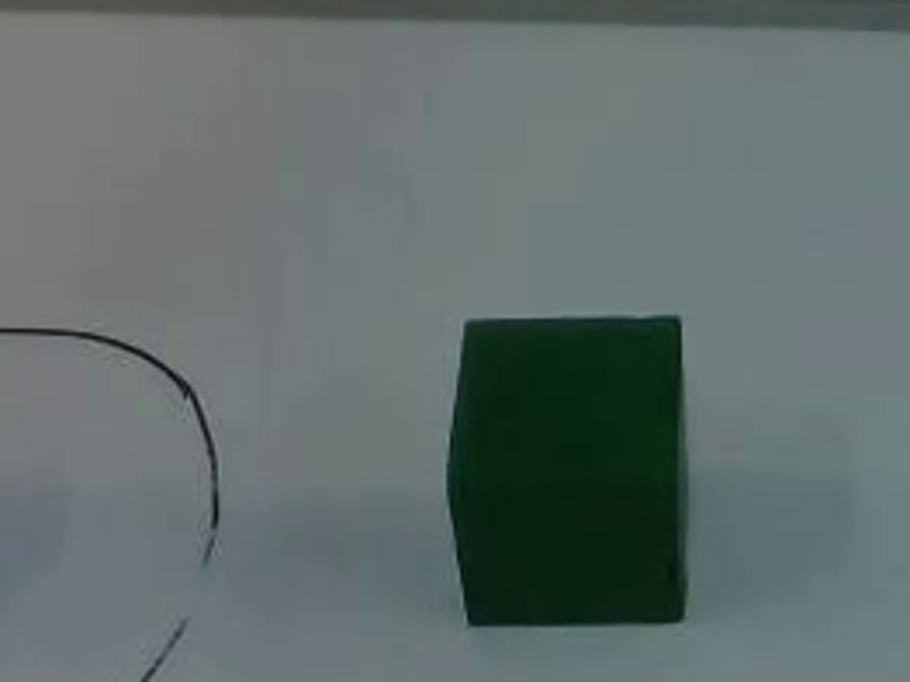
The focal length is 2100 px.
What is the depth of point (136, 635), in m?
0.474
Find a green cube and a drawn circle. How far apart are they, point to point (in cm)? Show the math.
Green cube: at (565, 444), depth ≈ 43.8 cm
Drawn circle: at (60, 444), depth ≈ 51.4 cm
Gap across the image ≈ 12.9 cm
Depth gap = 51.4 - 43.8 = 7.6 cm
Straight-line distance = sqrt(gap across the image^2 + depth gap^2) = sqrt(12.9^2 + 7.6^2) = 15.0 cm
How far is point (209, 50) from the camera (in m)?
0.617
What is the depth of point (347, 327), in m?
0.538
